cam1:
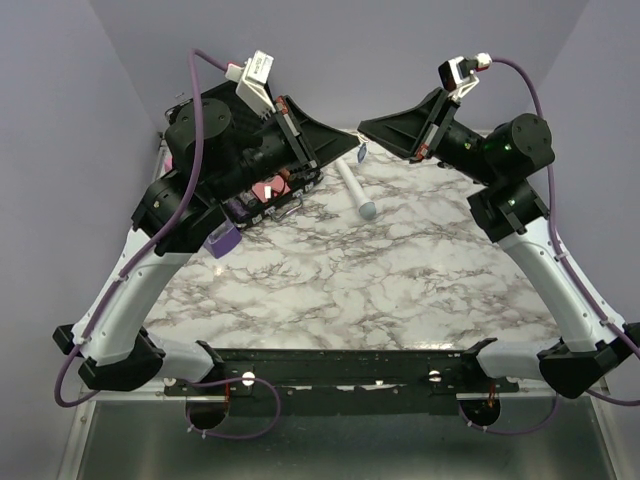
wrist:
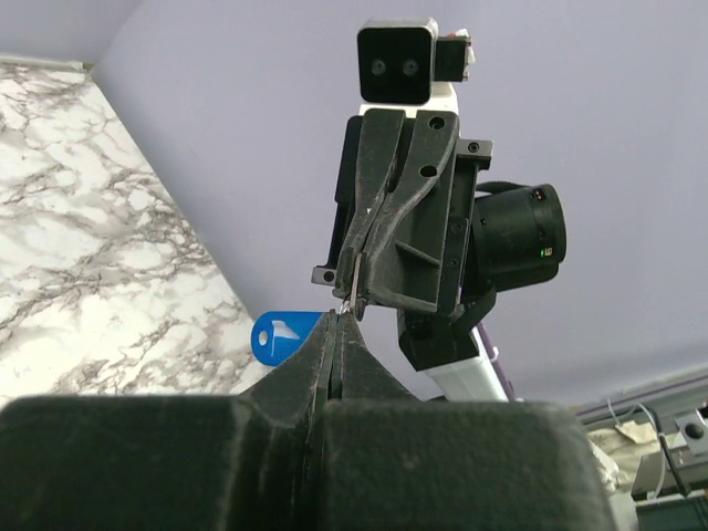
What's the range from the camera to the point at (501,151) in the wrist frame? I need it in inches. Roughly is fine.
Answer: 26
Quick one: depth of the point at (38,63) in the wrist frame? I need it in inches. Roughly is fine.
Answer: 30
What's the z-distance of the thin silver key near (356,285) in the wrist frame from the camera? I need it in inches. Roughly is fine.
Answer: 6
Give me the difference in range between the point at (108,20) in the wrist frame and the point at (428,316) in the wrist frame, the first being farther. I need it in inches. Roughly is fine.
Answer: 18
